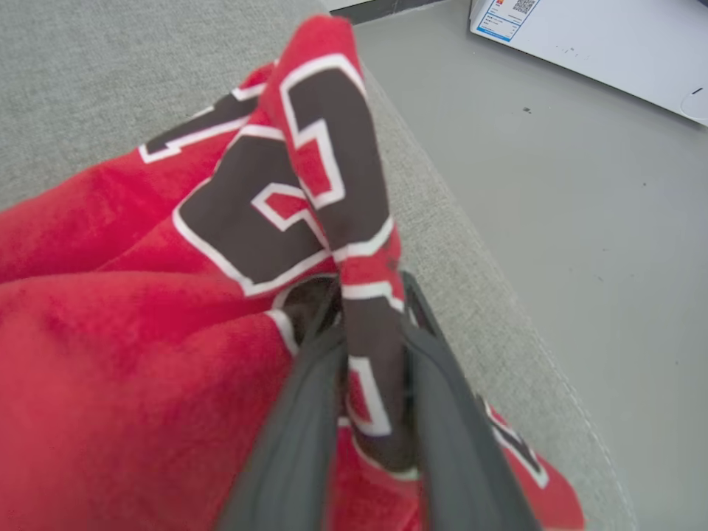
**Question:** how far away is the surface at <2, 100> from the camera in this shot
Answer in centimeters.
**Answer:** Around 12.3 cm.

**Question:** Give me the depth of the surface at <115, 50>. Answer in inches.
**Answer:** Its depth is about 5.5 in.

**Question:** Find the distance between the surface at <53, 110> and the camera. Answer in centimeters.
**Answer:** Roughly 12.5 cm.

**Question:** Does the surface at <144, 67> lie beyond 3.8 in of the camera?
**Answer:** Yes

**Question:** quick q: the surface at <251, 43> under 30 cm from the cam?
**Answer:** Yes

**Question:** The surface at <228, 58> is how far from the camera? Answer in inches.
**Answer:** Close to 6.0 in.

